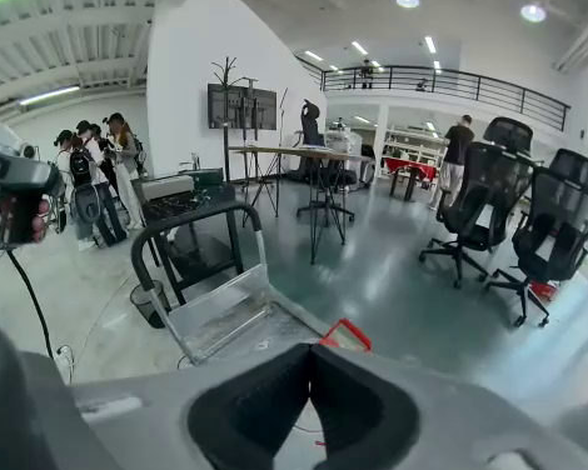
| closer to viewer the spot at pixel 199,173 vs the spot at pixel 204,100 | spot at pixel 199,173 |
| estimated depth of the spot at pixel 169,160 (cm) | 244 |
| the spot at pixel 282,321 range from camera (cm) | 101 |
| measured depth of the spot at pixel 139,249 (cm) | 51 |
